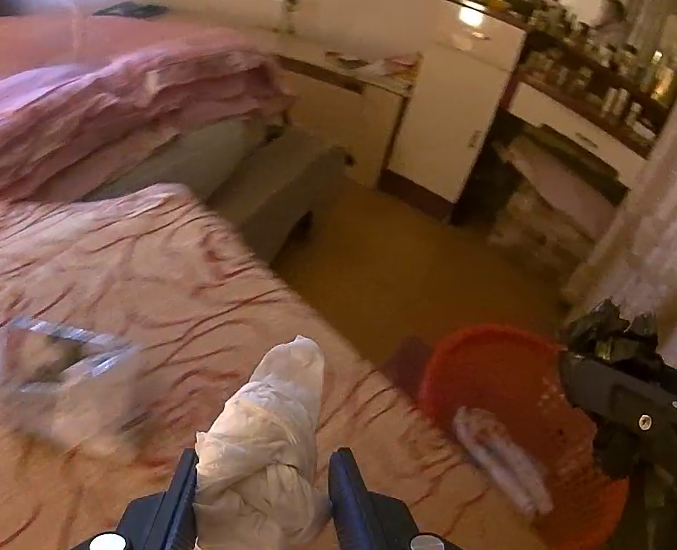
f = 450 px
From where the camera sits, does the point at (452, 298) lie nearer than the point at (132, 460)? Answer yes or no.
No.
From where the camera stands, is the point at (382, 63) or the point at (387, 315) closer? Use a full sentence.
Of the point at (382, 63) and the point at (387, 315), the shallower in depth is the point at (387, 315).
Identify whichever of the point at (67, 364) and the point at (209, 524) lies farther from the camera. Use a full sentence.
For the point at (67, 364) versus the point at (209, 524), the deeper object is the point at (67, 364).
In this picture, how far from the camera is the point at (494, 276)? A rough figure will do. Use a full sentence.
Measured from the camera, the point at (494, 276) is 144 cm away.
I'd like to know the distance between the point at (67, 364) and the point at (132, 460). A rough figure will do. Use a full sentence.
From the point at (67, 364) to the point at (132, 460) it is 5 cm.
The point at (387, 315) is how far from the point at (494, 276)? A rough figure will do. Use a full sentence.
The segment joining the point at (494, 276) and the point at (387, 315) has a length of 50 cm.
